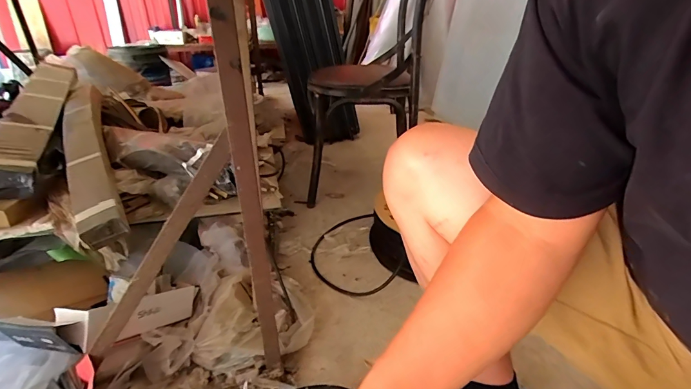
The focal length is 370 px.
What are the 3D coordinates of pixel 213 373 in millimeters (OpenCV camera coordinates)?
(-265, 358, 733)

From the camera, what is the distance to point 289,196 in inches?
57.86

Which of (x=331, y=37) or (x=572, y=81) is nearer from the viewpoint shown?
(x=572, y=81)

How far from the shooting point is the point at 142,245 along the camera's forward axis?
3.005 ft

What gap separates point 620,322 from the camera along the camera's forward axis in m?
0.386

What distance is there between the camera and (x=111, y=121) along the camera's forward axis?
1319mm

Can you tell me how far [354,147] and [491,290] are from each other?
1738 millimetres

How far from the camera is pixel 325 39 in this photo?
1978 millimetres

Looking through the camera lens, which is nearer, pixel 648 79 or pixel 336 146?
pixel 648 79

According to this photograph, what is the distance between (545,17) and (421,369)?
1.000 feet

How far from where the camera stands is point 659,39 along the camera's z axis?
7.48 inches

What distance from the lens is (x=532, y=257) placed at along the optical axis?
1.127ft

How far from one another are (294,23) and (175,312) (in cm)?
146.5

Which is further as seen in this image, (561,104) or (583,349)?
(583,349)

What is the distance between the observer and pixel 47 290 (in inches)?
35.24

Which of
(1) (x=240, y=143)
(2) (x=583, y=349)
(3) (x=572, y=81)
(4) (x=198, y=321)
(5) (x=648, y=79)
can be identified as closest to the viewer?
(5) (x=648, y=79)

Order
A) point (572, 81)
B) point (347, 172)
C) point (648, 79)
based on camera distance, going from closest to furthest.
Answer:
point (648, 79), point (572, 81), point (347, 172)

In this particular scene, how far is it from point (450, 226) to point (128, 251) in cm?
78.5

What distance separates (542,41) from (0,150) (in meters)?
1.200

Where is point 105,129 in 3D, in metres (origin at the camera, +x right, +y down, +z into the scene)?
(-0.761, -0.205, 1.161)

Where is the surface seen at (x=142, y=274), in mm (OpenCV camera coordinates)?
(-309, 122, 556)

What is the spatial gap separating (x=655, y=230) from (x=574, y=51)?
155mm

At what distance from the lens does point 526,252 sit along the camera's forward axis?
0.345 metres
